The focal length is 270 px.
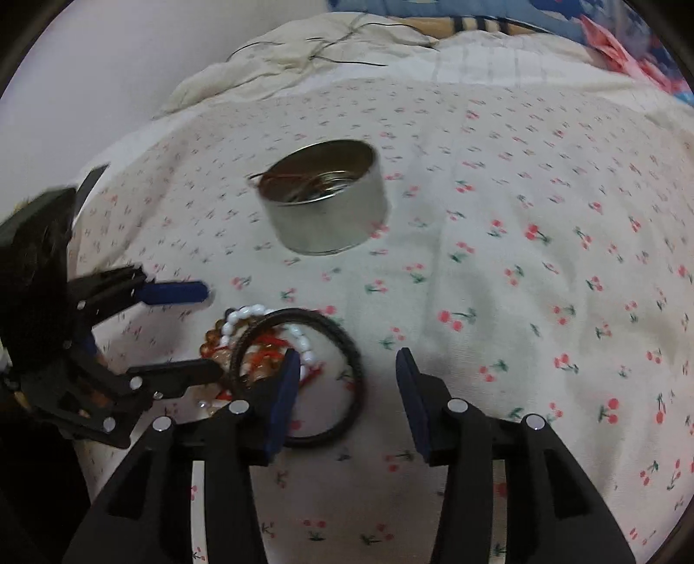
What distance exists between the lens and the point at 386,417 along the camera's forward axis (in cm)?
11.5

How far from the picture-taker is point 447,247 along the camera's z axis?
148mm

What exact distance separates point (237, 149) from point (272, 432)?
1.371ft

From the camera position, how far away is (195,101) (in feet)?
1.69

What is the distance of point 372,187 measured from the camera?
0.560 feet

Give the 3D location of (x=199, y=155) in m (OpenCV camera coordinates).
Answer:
(-0.297, -0.271, 0.425)

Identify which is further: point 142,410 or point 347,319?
point 347,319

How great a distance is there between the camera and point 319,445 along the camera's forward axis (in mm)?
115

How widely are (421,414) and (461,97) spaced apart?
1.229ft

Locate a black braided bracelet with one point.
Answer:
[358, 369]

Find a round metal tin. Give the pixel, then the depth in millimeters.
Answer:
(334, 225), 176 millimeters

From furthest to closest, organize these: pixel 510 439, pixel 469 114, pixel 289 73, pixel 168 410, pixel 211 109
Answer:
1. pixel 289 73
2. pixel 211 109
3. pixel 469 114
4. pixel 168 410
5. pixel 510 439

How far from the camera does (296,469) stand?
10.9 cm

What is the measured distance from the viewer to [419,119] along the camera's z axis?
0.27m

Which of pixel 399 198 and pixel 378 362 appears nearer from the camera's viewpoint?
pixel 378 362

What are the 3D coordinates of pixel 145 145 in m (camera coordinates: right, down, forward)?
(-0.415, -0.299, 0.368)

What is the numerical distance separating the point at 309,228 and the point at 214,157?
0.32 m

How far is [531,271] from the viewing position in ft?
0.42

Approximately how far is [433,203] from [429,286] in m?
0.07

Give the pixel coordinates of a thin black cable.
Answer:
(359, 63)
